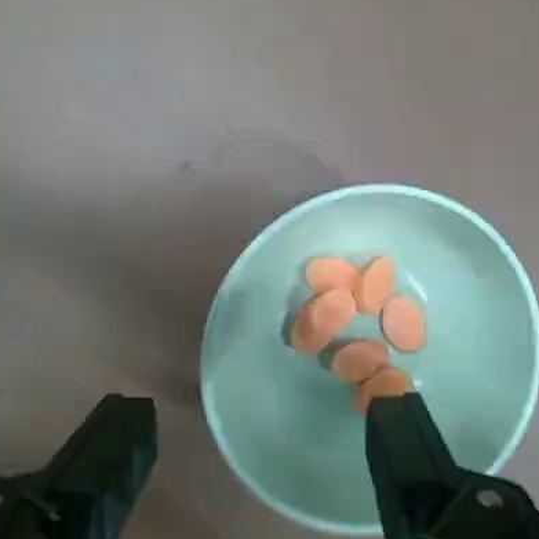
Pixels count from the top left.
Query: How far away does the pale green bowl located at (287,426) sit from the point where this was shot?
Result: 221 mm
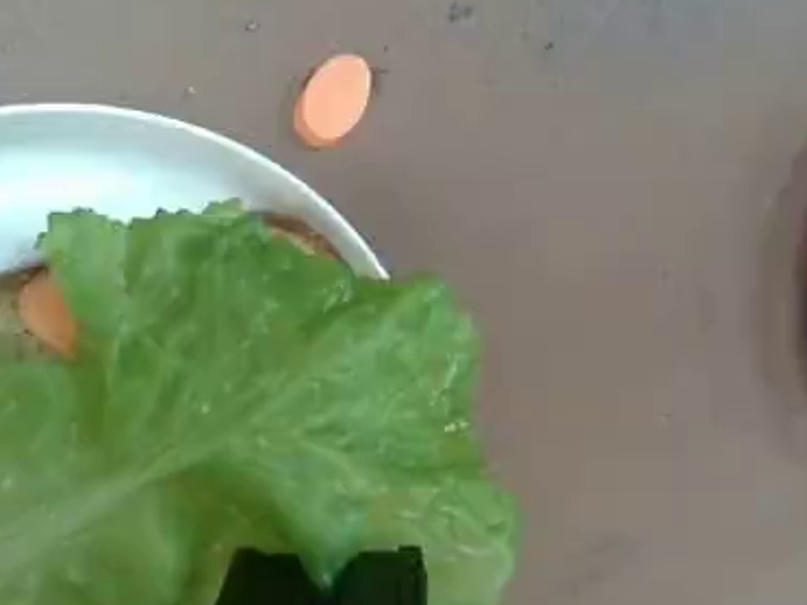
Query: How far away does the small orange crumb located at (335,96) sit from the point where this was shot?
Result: 228 mm
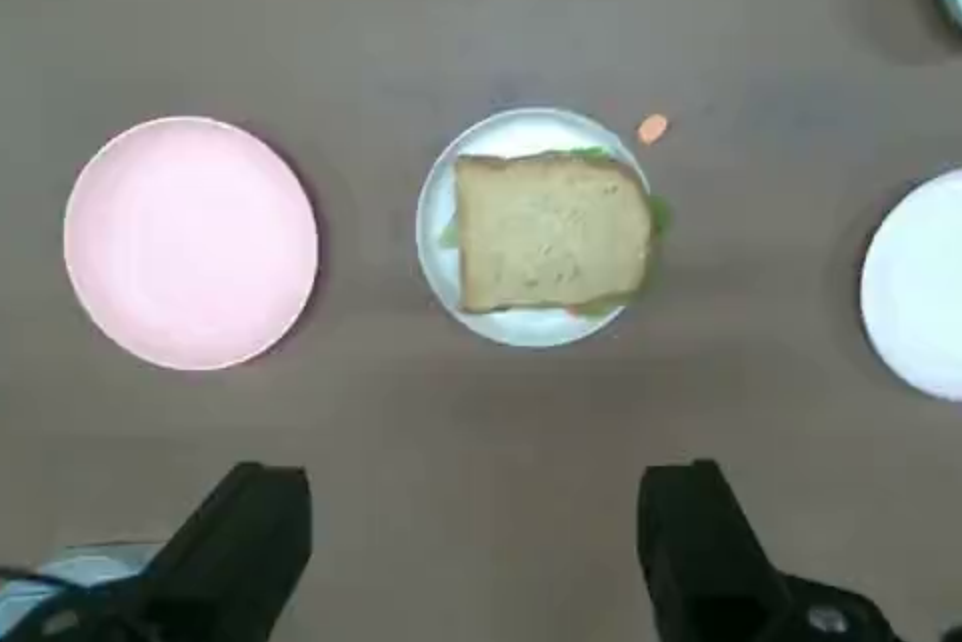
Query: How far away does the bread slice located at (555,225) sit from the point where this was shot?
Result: 558 mm
